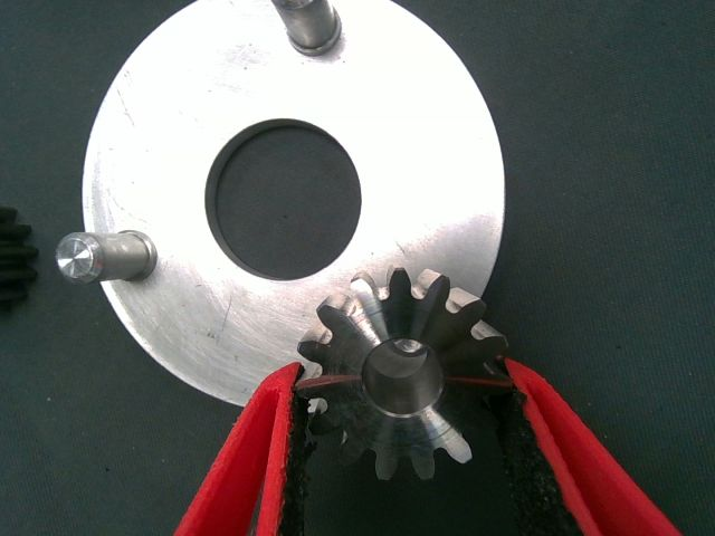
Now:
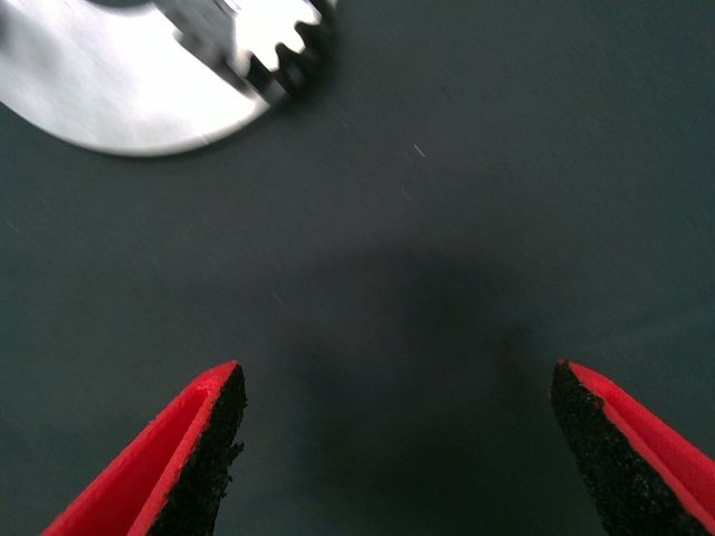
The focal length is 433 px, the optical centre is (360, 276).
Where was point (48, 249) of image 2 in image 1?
[180, 486]
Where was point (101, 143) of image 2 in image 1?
[244, 397]
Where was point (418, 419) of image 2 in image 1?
out of view
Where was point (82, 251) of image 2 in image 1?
hidden
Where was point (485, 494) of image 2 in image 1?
out of view
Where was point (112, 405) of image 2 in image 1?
out of view
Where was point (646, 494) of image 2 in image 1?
on the gripper
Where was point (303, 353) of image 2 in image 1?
out of view
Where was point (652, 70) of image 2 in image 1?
out of view
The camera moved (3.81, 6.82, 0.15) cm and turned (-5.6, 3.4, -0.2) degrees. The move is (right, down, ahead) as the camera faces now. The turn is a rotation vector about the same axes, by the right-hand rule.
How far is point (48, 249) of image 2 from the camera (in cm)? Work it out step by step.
Same point in image 1: (180, 486)
Lens distortion: small
Without the rotation = (180, 486) rotated by (5.6, -3.4, 0.2) degrees = (157, 440)
Shift in y = 440 - 249 = 191 px
Pixels from centre = 440 - 276 = 164 px
Depth = (focal length * move down - pixels from centre * move ahead) / shift = (433 * 6.82 - 164 * 0.15) / 191 = (2953.06 - 24.6) / 191 = 2928.46 / 191 = 15.3 cm
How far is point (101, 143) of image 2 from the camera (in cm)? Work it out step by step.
Same point in image 1: (244, 397)
Lens distortion: small
Without the rotation = (244, 397) rotated by (5.6, -3.4, 0.2) degrees = (219, 354)
Shift in y = 354 - 143 = 211 px
Pixels from centre = 354 - 276 = 78 px
Depth = (focal length * move down - pixels from centre * move ahead) / shift = (433 * 6.82 - 78 * 0.15) / 211 = (2953.06 - 11.7) / 211 = 2941.36 / 211 = 13.9 cm
